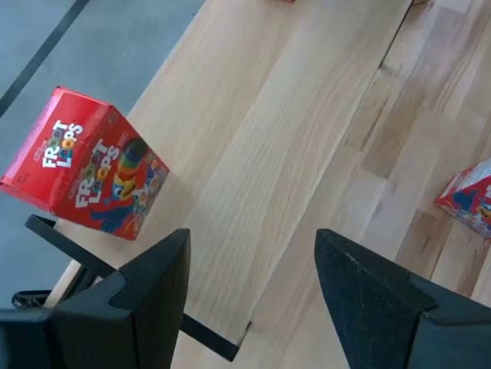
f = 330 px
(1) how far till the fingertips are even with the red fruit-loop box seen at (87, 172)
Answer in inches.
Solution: 3.6
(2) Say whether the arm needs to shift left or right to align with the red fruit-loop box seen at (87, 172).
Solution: left
